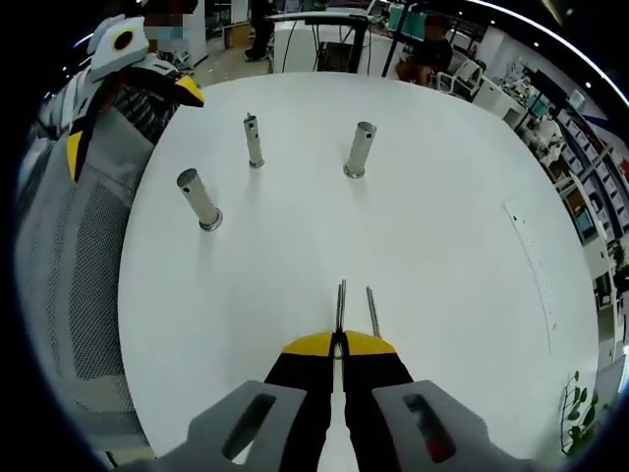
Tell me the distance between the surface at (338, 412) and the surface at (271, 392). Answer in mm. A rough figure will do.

119

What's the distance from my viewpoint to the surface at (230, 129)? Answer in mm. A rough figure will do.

255

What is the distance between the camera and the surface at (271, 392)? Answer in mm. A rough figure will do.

52

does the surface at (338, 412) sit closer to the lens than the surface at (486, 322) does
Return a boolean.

true

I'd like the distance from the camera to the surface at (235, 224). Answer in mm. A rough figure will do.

188

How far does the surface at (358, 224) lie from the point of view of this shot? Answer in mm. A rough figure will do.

204

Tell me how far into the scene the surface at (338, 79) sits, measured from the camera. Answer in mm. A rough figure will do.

379

